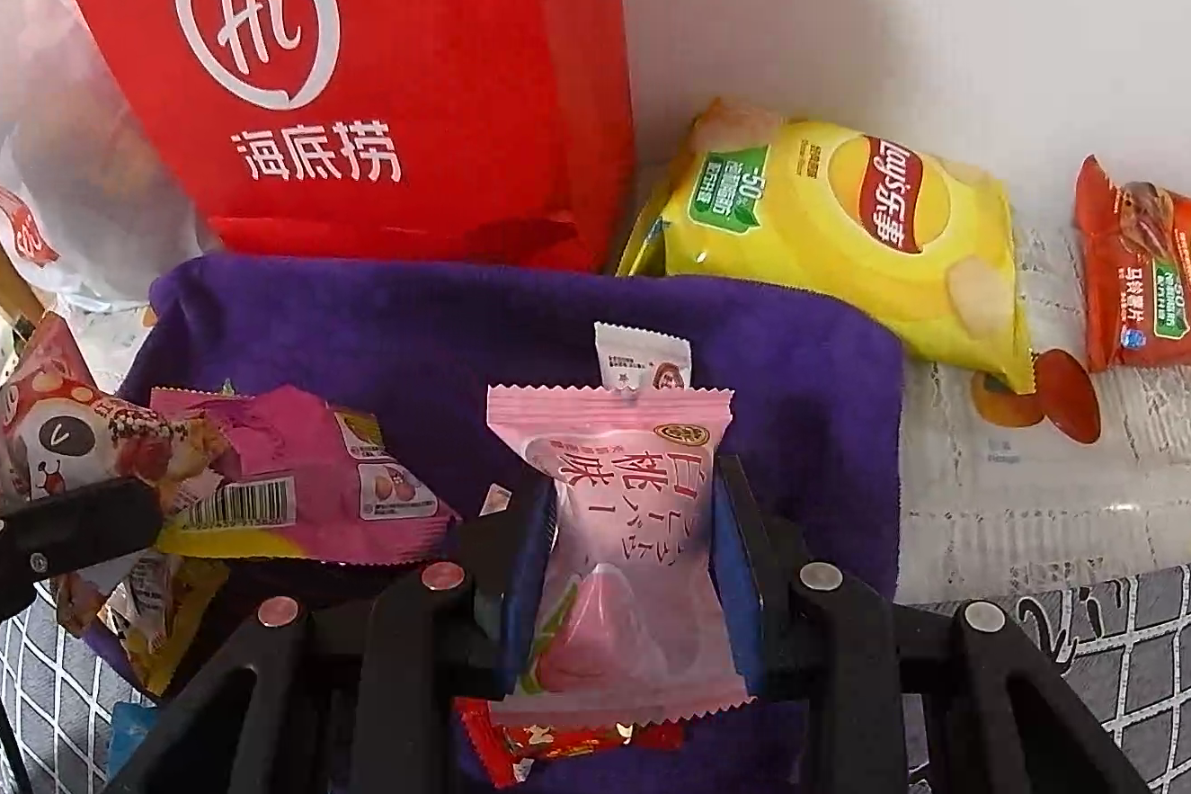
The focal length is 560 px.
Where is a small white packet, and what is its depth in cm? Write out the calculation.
Location: (644, 358)
Endpoints: (599, 356), (690, 356)
Size in the image = 690 - 599 = 91 px
Real size ~ 3.2 cm
Distance from the camera = focal length * real size / size in the image = 560 * 3.2 / 91 = 19.7 cm
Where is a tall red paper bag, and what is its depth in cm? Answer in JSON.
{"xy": [352, 34], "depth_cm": 14.3}
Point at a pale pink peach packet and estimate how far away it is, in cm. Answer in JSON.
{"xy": [622, 556], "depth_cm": 9.6}
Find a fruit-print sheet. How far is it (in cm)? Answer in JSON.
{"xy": [1071, 493], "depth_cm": 17.8}
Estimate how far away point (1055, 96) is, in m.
0.220
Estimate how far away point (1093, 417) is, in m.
0.199
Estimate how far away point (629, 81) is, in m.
0.264
